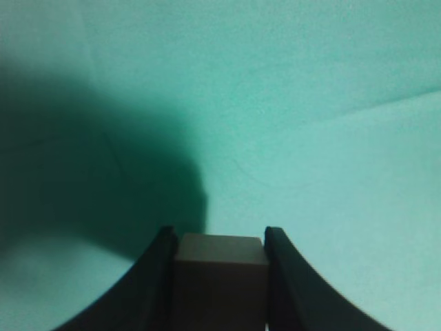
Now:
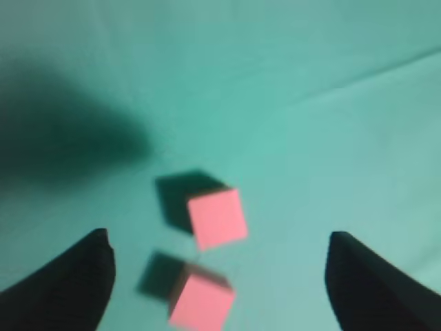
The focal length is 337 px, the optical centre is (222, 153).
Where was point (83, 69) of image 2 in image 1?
[36, 27]
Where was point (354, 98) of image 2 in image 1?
[408, 113]
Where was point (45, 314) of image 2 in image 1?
on the gripper
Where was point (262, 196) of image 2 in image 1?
hidden
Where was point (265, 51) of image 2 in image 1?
[303, 34]
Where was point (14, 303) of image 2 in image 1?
on the gripper
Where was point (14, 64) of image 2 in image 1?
out of view
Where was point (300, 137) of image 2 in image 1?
[334, 157]
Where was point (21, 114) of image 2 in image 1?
out of view
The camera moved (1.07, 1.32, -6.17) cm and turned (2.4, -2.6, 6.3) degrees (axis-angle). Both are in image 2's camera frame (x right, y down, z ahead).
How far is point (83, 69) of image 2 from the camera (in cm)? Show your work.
In image 1: (36, 27)
Lens distortion: small
Corrected for the turn = (36, 27) rotated by (-2.4, 2.6, -6.3) degrees = (46, 65)
Shift in x = 46 - 83 = -37 px
Pixels from centre = 46 - 222 = -176 px
Depth = (focal length * move right - pixels from centre * move ahead) / shift = (337 * 1.07 - (-176) * (-6.17)) / (-37) = (360.59 - 1085.92) / (-37) = -725.33 / (-37) = 19.6 cm
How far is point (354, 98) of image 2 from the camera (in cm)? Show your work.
In image 1: (408, 113)
Lens distortion: small
Corrected for the turn = (408, 113) rotated by (-2.4, 2.6, -6.3) degrees = (422, 105)
Shift in x = 422 - 354 = 68 px
Pixels from centre = 422 - 222 = 200 px
Depth = (focal length * move right - pixels from centre * move ahead) / shift = (337 * 1.07 - 200 * (-6.17)) / 68 = (360.59 - (-1234)) / 68 = 1594.59 / 68 = 23.4 cm
